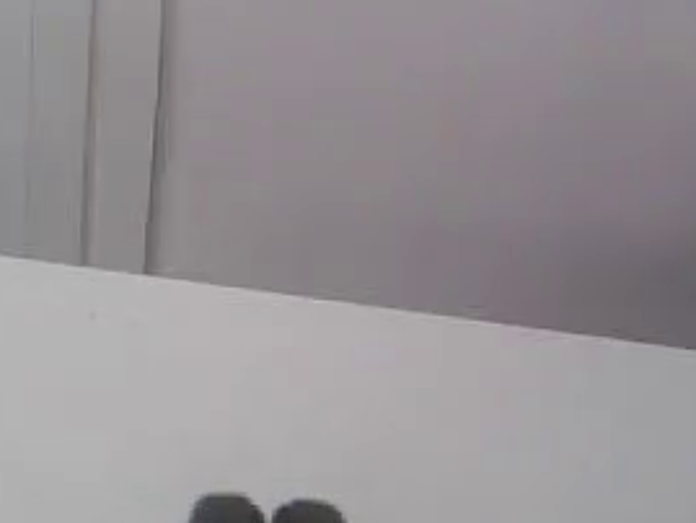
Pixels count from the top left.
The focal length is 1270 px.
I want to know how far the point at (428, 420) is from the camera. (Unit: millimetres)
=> Approximately 658 mm
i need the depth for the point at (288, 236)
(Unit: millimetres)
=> Approximately 1085 mm
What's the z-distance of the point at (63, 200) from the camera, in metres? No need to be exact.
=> Approximately 1.09 m
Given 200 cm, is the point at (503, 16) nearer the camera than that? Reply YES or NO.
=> YES
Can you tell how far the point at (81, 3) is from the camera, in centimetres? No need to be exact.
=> Approximately 102 cm
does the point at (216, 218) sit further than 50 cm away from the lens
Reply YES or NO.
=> YES
